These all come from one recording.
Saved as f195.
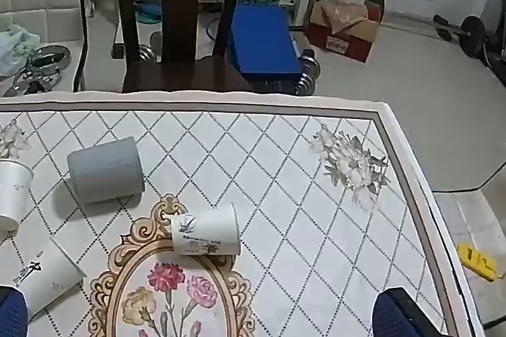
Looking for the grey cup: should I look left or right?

left

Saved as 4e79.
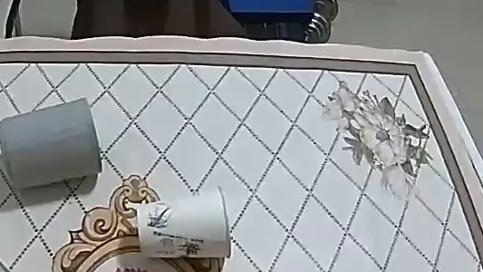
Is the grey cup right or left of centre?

left

